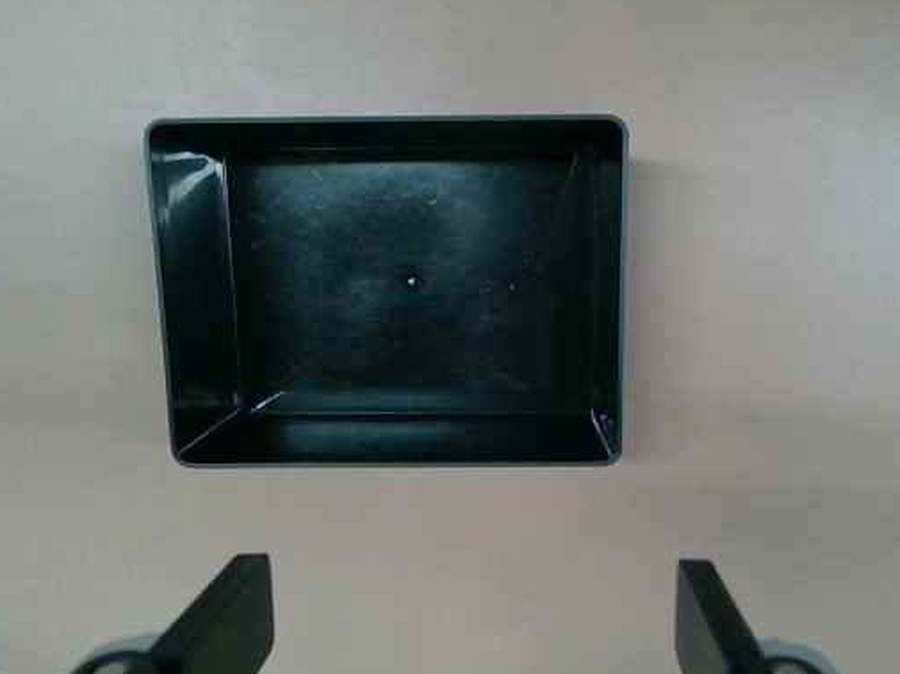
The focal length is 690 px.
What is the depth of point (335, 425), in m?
0.564
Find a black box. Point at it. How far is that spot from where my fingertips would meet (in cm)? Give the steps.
Where the fingertips would meet: pixel (481, 576), depth ~ 16.4 cm
Black box: pixel (389, 123), depth ~ 46.6 cm
Forward = object depth - fingertip depth = 46.6 - 16.4 = 30.2 cm
Right of the fingertips ~ -8.2 cm
Down from the fingertips ~ -19.6 cm
Total distance = sqrt(forward**2 + right**2 + down**2) = sqrt(30.2**2 + (-8.2)**2 + (-19.6)**2) = 36.9 cm
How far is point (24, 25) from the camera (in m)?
0.534
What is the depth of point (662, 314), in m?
0.569
